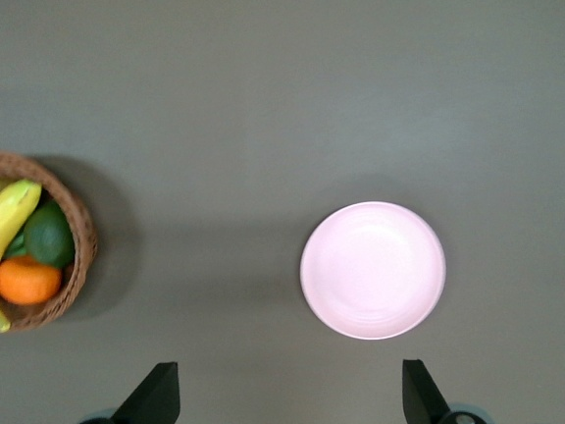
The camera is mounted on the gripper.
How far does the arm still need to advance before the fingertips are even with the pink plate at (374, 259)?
approx. 37.6 cm
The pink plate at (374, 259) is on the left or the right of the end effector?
right
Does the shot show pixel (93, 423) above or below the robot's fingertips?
below
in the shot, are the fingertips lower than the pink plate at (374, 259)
yes
